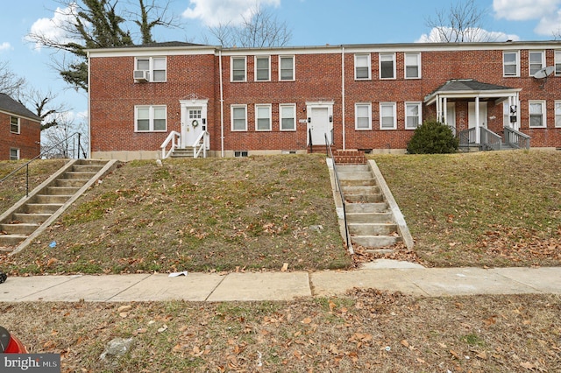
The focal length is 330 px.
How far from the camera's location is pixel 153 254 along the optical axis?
6.59 meters

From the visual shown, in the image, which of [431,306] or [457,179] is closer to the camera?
[431,306]

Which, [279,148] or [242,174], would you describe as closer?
[242,174]

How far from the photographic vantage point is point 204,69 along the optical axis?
19.1 meters

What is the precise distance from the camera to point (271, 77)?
19.5 metres

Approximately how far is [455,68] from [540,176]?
11471 mm

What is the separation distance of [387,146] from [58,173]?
15898mm

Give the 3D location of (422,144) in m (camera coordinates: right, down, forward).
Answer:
(7.01, -2.05, 16.20)

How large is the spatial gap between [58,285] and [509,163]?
504 inches

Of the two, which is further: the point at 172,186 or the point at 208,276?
the point at 172,186

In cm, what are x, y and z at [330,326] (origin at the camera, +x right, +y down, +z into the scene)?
(55, 155, 364)

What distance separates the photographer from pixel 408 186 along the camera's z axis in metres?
9.40

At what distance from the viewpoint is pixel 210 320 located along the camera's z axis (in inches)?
150

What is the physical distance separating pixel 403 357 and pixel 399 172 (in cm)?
798

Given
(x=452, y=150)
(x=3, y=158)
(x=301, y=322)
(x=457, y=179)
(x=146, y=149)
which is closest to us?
(x=301, y=322)

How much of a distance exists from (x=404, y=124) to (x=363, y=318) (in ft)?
57.0

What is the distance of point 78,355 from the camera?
10.6 feet

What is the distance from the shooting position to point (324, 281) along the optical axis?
5.24 m

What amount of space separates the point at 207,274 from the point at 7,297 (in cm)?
290

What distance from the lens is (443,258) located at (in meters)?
6.25

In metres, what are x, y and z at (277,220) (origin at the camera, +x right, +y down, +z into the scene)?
(-0.07, 0.79, 7.71)

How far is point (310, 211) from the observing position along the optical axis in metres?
7.97

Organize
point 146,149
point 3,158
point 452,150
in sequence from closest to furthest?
point 452,150, point 146,149, point 3,158
